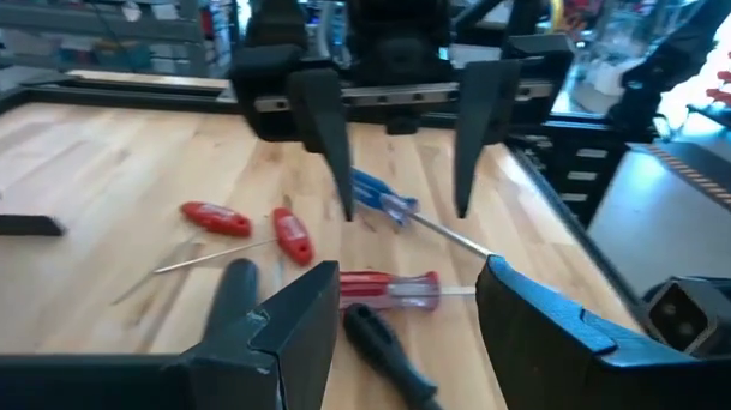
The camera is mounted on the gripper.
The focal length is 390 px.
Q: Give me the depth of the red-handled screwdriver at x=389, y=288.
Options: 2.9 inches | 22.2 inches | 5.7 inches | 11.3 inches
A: 11.3 inches
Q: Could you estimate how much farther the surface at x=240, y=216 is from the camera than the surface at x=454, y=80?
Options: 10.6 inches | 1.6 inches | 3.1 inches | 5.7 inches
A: 5.7 inches
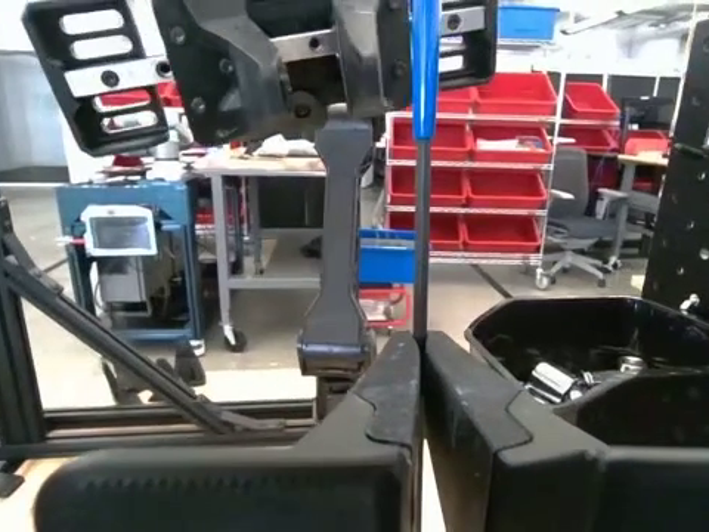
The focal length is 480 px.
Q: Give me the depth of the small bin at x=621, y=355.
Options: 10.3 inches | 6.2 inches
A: 10.3 inches
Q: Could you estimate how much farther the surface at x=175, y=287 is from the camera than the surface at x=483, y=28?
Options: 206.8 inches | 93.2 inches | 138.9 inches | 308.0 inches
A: 93.2 inches
